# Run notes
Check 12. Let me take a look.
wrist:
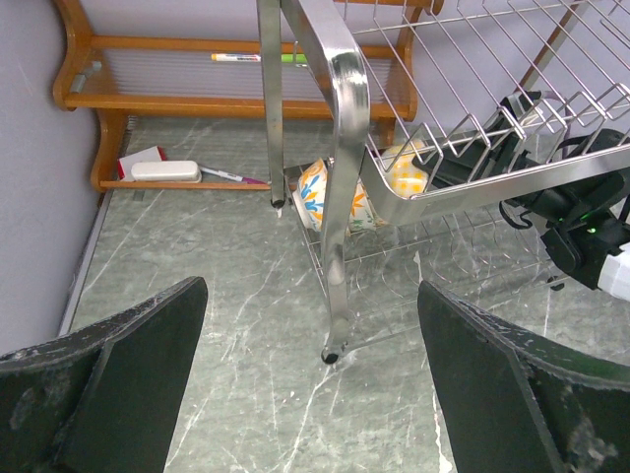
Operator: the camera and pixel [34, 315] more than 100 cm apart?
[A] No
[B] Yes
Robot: A
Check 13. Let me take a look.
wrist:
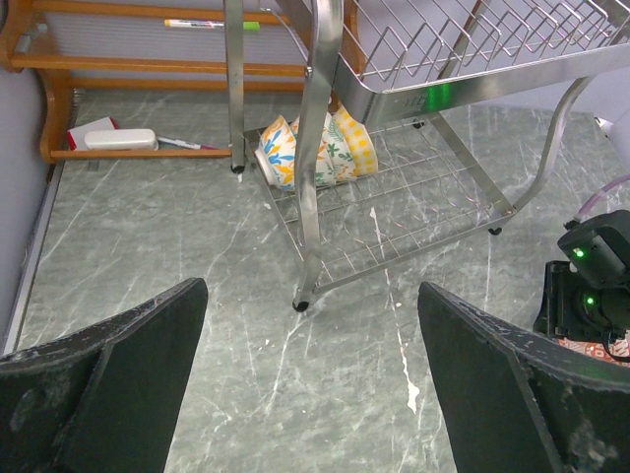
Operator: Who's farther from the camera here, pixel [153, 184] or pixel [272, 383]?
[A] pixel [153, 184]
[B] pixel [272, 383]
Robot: A
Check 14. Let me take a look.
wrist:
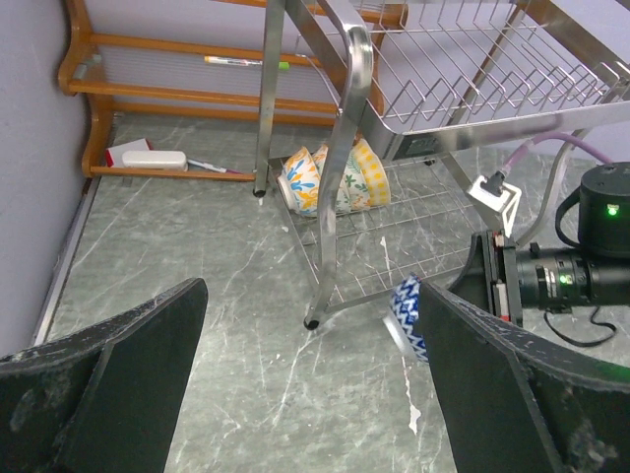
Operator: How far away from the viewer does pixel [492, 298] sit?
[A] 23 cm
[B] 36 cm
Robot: B
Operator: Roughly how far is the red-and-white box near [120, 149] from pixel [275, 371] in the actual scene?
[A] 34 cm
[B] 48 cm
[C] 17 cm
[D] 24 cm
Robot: B
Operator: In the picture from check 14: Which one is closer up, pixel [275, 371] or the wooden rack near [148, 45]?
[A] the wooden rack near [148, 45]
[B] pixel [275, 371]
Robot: B
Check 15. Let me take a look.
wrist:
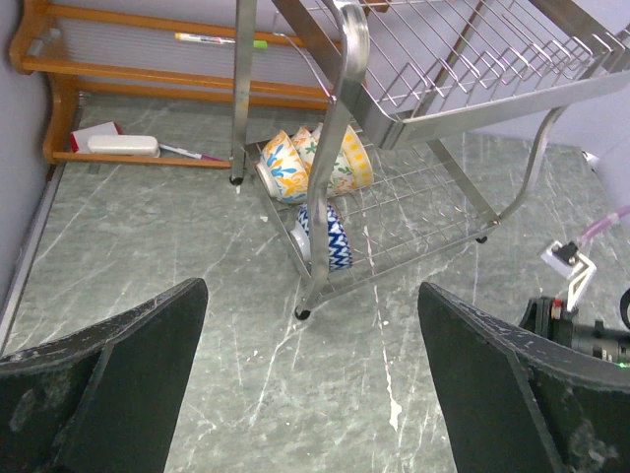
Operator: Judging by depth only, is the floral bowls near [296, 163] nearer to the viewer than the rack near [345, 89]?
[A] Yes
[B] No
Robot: B
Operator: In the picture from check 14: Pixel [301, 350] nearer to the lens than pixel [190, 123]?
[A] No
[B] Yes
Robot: B
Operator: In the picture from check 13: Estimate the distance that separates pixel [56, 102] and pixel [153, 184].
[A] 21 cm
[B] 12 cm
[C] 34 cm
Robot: A
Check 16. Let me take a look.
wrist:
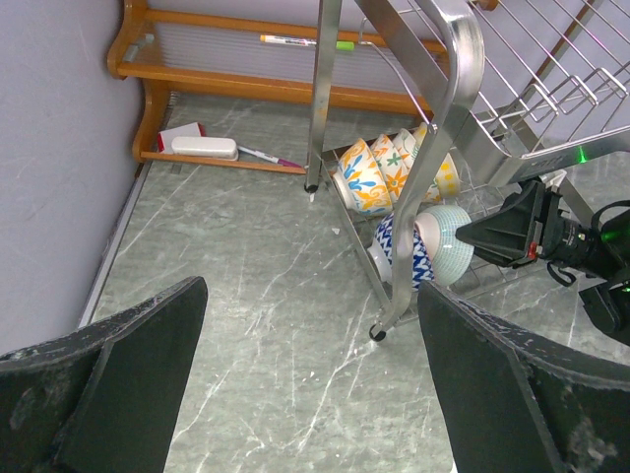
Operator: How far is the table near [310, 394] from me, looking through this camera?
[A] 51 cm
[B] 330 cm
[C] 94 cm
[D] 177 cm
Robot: A
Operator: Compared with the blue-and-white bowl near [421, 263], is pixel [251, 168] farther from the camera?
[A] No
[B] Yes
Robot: B
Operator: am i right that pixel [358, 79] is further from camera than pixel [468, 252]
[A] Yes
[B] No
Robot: A
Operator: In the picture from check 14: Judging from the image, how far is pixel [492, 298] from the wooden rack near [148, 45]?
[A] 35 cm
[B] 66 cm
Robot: B
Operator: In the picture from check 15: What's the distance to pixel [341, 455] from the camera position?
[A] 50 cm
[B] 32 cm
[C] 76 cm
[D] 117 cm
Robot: A
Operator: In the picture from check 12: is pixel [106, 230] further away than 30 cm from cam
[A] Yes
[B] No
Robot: A
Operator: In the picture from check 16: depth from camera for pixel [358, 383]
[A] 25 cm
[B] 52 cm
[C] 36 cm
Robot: B
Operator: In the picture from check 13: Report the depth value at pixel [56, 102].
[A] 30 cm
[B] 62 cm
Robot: B
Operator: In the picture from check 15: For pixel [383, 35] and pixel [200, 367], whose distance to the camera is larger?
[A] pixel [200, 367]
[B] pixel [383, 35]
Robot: B
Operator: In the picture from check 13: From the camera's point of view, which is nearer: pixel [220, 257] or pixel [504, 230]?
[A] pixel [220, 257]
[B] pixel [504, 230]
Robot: A
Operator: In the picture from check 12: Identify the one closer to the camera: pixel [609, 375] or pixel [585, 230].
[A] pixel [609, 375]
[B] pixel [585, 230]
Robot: A
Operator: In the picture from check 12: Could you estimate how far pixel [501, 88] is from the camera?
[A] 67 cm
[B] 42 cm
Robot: A
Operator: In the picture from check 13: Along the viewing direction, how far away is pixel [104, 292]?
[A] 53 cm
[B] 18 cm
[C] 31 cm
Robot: A
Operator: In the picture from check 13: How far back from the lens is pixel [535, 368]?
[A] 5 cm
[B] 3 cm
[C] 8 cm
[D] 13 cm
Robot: C
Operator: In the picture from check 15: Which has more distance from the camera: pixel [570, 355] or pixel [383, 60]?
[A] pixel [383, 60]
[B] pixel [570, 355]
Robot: A
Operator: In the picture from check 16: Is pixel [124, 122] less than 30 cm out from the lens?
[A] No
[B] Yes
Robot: A
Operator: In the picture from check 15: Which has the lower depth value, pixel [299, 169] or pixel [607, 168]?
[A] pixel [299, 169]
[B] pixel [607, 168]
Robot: A
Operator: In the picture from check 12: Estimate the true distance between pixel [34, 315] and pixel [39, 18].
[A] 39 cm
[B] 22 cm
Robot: A
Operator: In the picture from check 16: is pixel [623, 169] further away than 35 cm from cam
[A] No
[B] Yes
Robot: B
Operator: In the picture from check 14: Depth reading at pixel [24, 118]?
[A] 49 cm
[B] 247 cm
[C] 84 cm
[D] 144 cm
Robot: A
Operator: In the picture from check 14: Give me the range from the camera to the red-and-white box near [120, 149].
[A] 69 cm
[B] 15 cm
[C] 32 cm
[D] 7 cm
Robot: A
